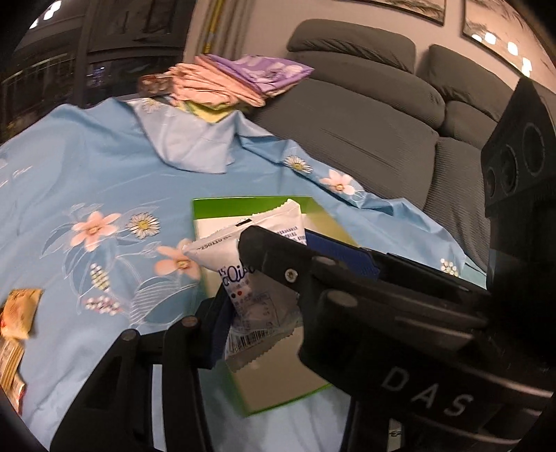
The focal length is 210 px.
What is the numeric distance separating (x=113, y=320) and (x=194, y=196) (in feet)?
0.965

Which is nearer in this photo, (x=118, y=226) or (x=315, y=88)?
(x=118, y=226)

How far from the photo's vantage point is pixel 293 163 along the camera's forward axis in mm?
524

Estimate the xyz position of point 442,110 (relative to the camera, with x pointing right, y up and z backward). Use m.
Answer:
(0.600, 0.430, -0.515)

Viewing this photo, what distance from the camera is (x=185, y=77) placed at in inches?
19.29

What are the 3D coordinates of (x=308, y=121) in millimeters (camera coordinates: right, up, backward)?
(93, 328, -600)

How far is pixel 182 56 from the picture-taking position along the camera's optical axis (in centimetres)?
92.3

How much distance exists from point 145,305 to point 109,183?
0.352 m

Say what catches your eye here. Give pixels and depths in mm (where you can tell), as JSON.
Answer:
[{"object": "blue flowered cloth", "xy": [104, 167], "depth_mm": 389}, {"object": "grey sofa", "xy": [365, 115], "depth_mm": 572}, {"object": "white snack packet", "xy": [240, 264], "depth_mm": 97}, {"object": "green box", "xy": [278, 386]}]

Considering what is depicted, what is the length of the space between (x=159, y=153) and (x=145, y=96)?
18.8 centimetres

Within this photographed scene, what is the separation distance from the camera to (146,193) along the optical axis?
38.4cm

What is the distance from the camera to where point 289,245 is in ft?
0.261

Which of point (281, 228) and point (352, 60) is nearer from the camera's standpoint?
point (281, 228)

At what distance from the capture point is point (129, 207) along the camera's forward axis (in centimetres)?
33.8

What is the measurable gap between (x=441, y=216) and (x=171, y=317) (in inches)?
27.57

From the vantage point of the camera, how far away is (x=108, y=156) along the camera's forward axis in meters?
0.397

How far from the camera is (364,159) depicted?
546 millimetres

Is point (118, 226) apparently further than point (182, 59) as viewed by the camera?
No
